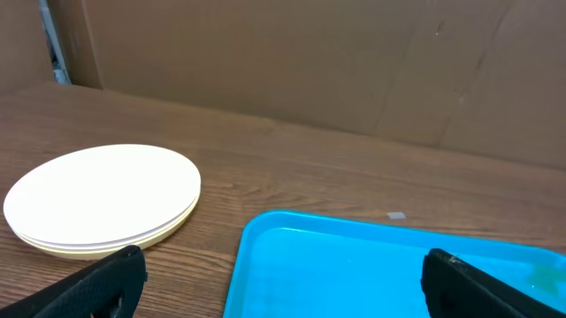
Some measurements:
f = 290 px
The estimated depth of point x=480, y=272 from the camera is 7.5 cm.
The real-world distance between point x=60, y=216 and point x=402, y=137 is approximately 59.6 cm.
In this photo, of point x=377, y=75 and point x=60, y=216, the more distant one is point x=377, y=75.
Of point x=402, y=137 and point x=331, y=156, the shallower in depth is point x=331, y=156.
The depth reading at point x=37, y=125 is 45.7 cm.
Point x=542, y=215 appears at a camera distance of 45.2 cm.
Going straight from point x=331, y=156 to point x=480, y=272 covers 44.3 cm.
